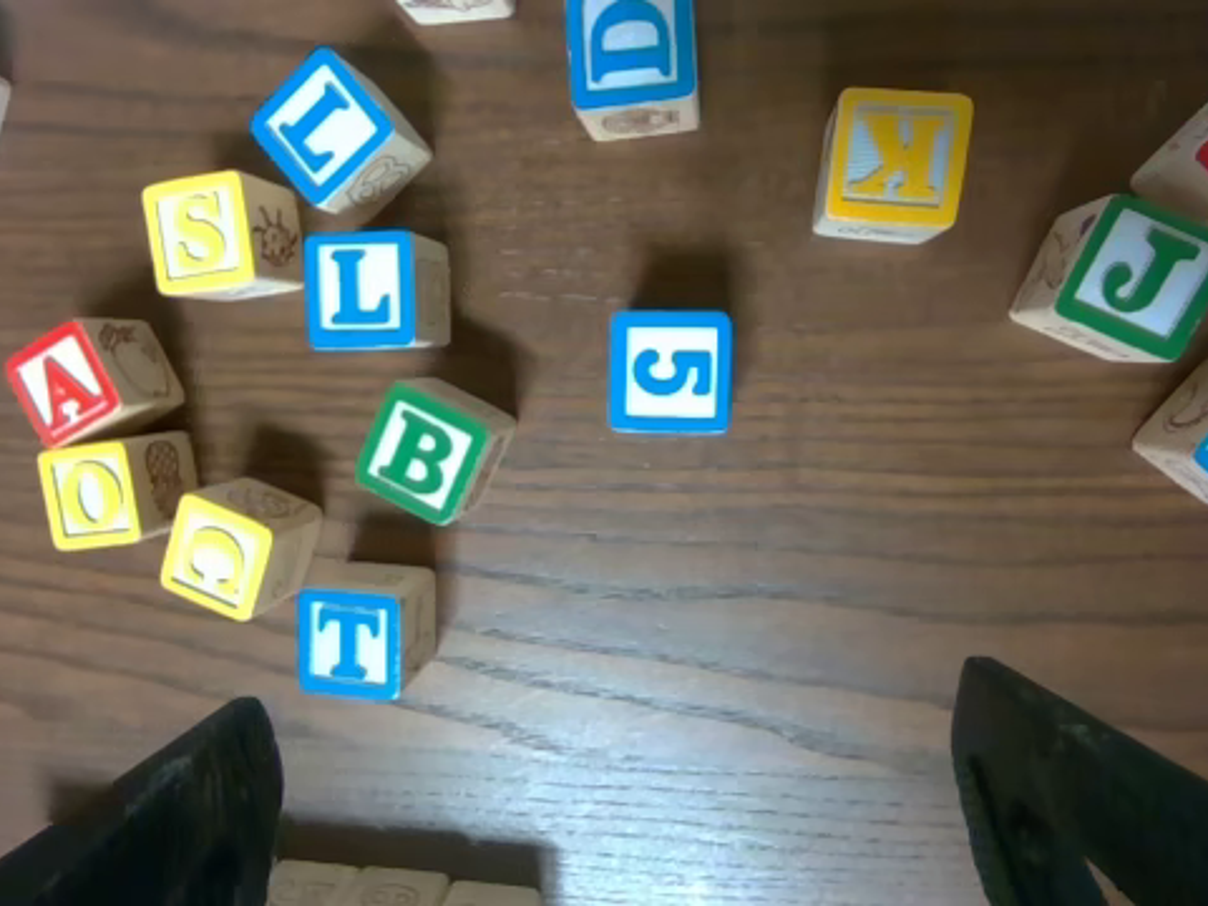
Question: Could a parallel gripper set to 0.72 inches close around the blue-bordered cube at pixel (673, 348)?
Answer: No

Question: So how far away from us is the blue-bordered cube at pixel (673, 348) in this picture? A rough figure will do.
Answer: 8 inches

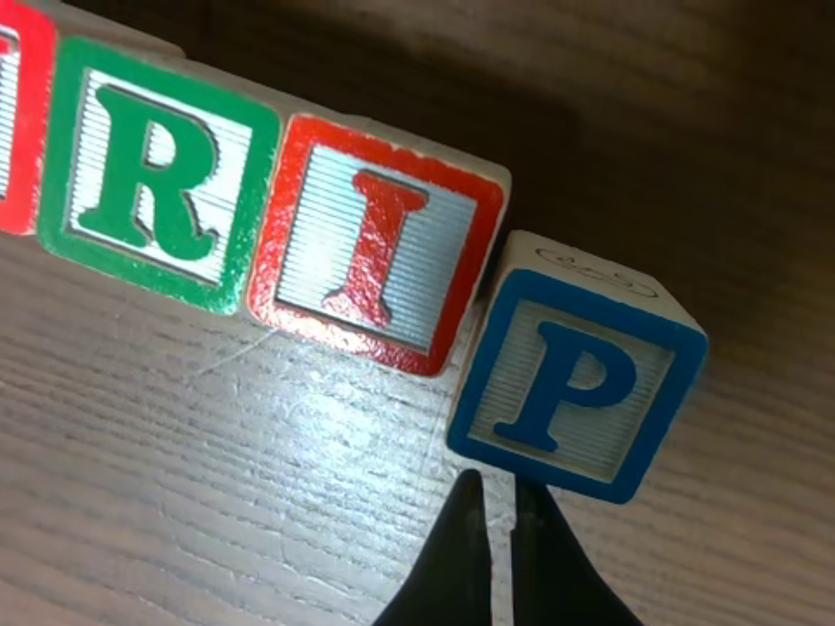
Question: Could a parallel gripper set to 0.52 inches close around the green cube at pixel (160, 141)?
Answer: No

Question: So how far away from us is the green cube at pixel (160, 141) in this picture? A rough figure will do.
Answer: 3 inches

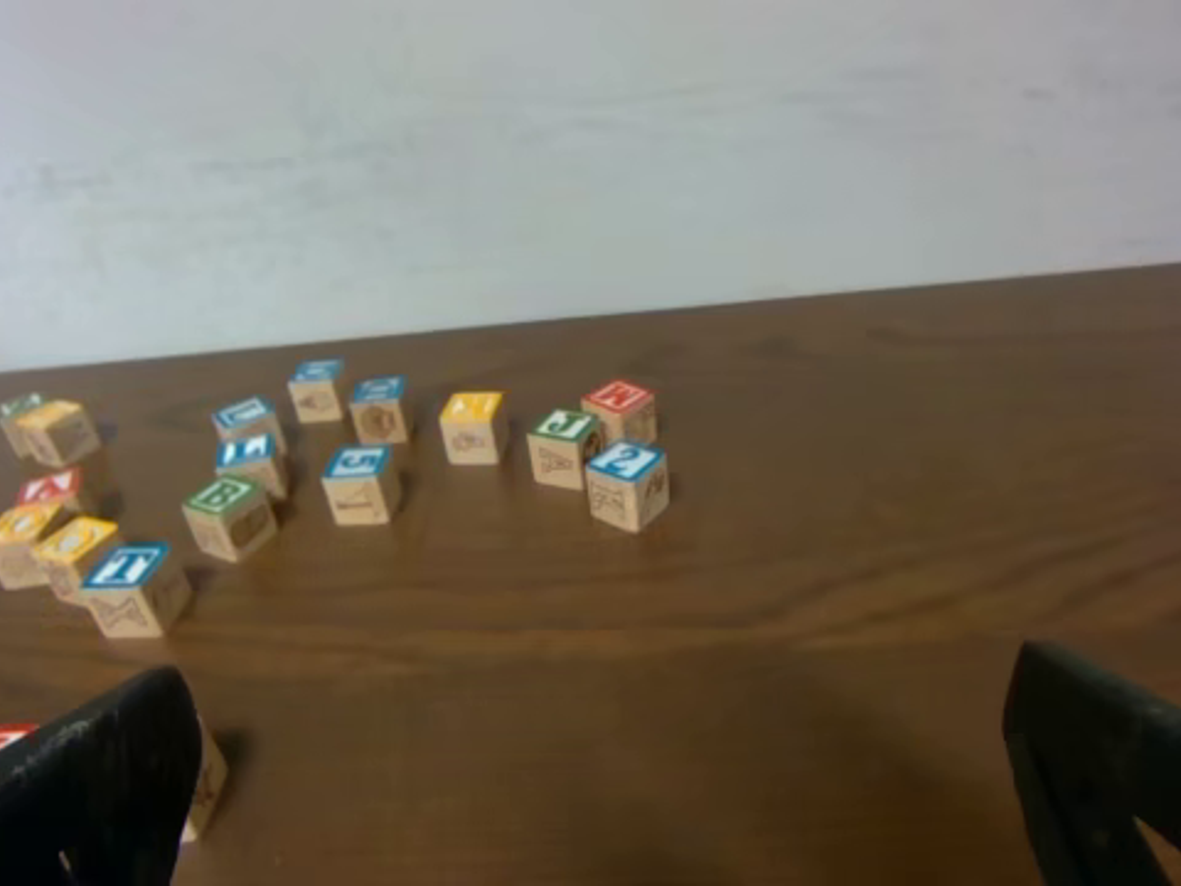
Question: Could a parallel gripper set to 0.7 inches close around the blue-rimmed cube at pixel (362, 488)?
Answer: No

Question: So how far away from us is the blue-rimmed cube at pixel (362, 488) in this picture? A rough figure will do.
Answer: 16 inches

